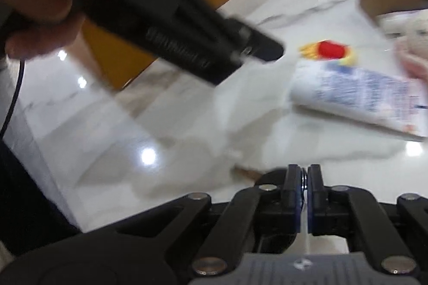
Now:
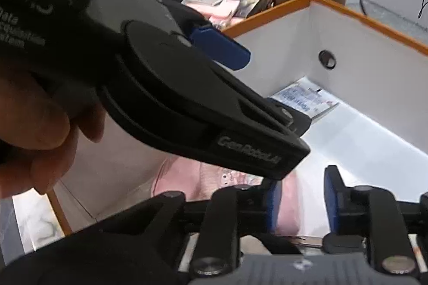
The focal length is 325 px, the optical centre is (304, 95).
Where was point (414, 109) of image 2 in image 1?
out of view
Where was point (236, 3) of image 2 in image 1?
out of view
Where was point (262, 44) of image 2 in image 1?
out of view
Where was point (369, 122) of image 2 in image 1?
out of view
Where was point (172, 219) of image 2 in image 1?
on the gripper
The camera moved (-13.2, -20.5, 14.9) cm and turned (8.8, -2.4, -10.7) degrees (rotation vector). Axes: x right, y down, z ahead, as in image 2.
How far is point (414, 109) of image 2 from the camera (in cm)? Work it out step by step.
In image 1: out of view, so can't triangulate
Estimated depth ≈ 30.0 cm
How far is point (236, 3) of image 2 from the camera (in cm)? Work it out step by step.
In image 1: out of view, so can't triangulate
Estimated depth ≈ 46.3 cm
